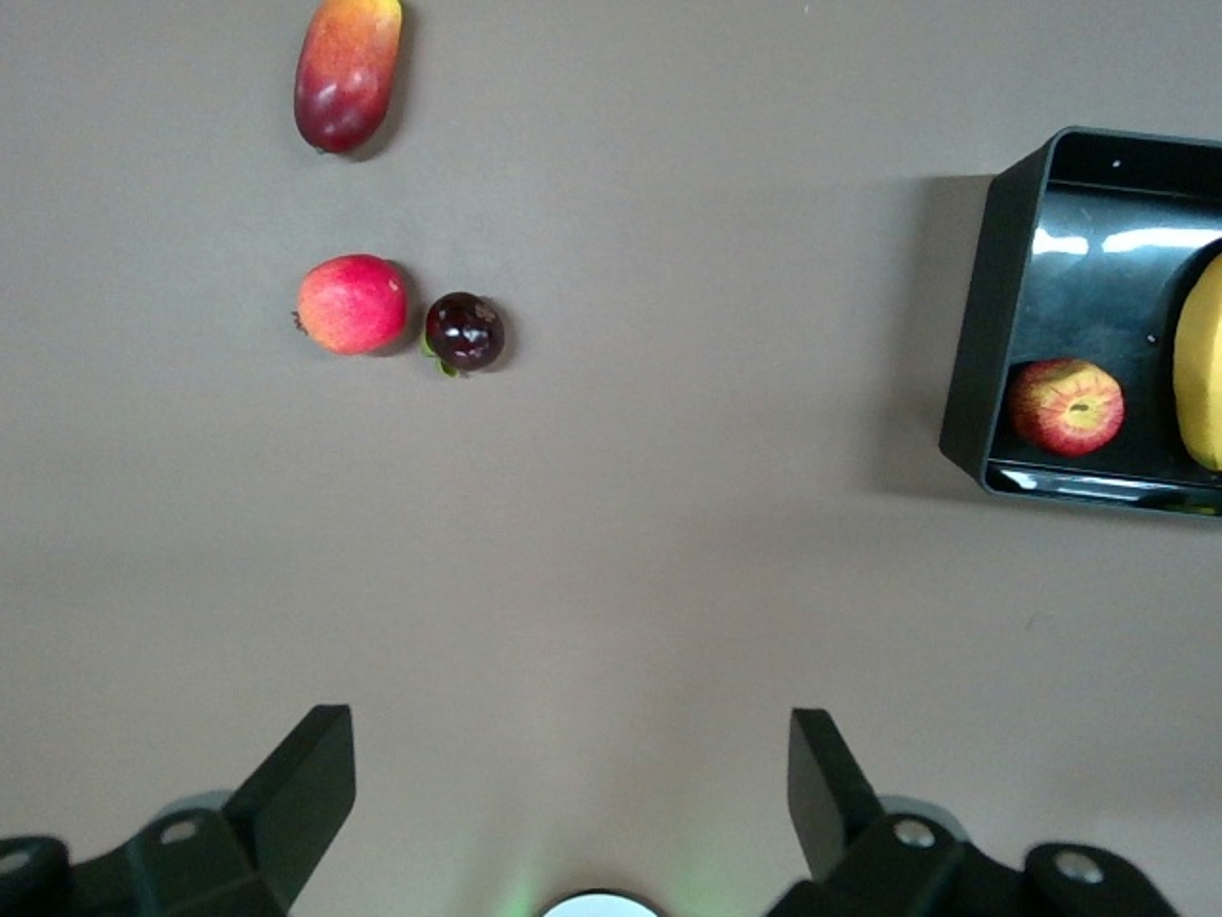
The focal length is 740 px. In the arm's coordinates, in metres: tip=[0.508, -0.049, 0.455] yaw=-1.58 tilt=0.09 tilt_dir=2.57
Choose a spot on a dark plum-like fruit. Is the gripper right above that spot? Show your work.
Dark plum-like fruit: pixel (464, 329)
Where the gripper would land: (630, 452)
Gap right in the picture ≈ -0.121 m
Gap up in the picture ≈ 0.102 m
Picture right, in the arm's axes = (cos(yaw), sin(yaw)) = (cos(-1.58), sin(-1.58)) = (-0.009, -1.000)
Picture up, in the arm's axes = (-sin(yaw), cos(yaw)) = (1.000, -0.009)
Move = gap right × picture right + gap up × picture up = -0.121 × (-0.009, -1.000) + 0.102 × (1.000, -0.009) = (0.103, 0.120) m
New position = tip + move = (0.508, -0.049) + (0.103, 0.120) = (0.611, 0.071) m
Length of the move = √(0.103² + 0.120²) = 0.158 m
Lined up (within 0.02 m)? 0.158 ≥ 0.02, so no
